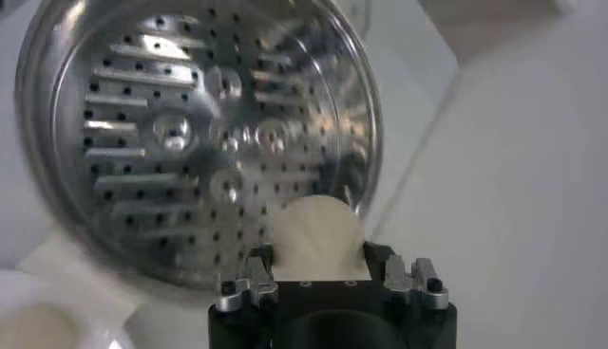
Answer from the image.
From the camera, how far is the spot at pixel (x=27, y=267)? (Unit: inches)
Roughly 8.3 inches from the viewpoint.
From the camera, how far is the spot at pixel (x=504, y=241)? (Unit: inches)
Roughly 17.1 inches from the viewpoint.
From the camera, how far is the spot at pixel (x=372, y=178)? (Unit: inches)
Roughly 12.8 inches from the viewpoint.
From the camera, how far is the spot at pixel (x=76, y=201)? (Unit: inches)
Roughly 10.1 inches from the viewpoint.
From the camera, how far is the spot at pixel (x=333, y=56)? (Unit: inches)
Roughly 13.8 inches from the viewpoint.
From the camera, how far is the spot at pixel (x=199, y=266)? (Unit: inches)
Roughly 12.1 inches from the viewpoint.
